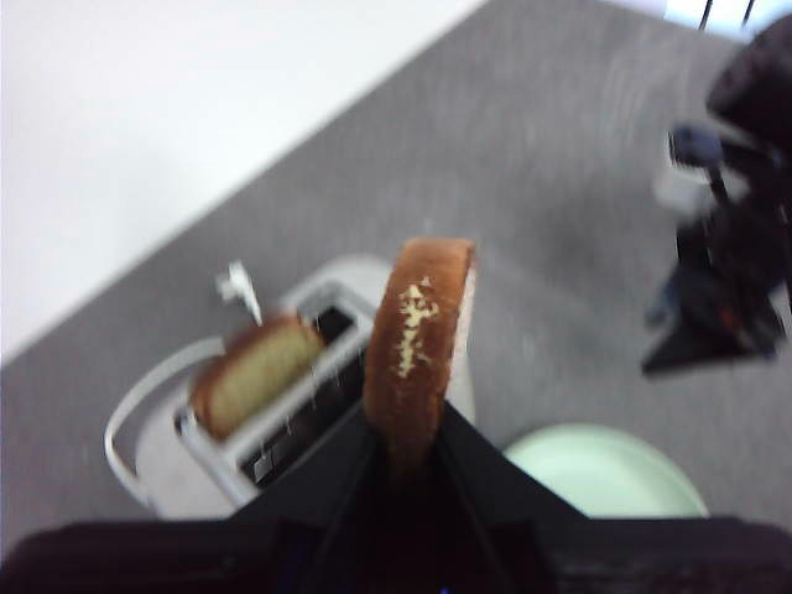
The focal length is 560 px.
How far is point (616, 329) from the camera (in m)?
0.596
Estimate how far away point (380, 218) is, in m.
0.738
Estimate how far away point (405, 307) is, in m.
0.104
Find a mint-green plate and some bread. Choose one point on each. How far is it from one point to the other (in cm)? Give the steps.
Mint-green plate: at (609, 473), depth ≈ 50.0 cm
Bread: at (270, 355), depth ≈ 40.7 cm
Gap across the image ≈ 30.1 cm
Depth gap = 50.0 − 40.7 = 9.3 cm
Distance = √(gap across the image² + depth gap²) = √(30.1² + 9.3²) = 31.5 cm
